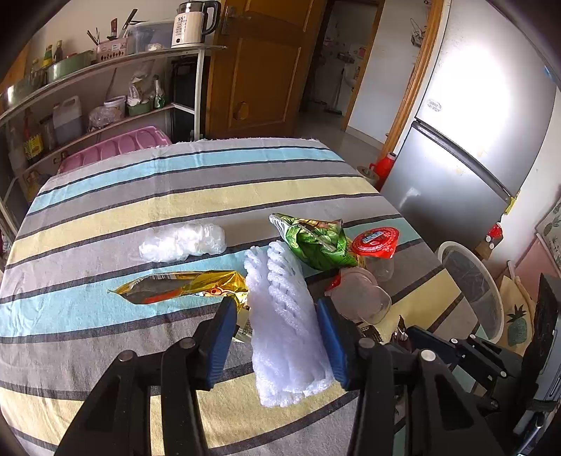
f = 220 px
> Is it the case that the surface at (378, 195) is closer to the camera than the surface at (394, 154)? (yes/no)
yes
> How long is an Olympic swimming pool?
An Olympic swimming pool is 50 metres long.
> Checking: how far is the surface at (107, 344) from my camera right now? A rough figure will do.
Maybe 11 cm.
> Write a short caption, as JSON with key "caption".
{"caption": "Robot gripper over a striped table scattered with crumpled wrappers"}
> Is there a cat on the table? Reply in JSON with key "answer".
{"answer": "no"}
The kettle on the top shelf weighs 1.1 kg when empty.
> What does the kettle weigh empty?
1.1 kg
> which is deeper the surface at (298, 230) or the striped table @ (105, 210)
I'd go with the striped table @ (105, 210).
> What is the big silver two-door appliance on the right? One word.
Refrigerator
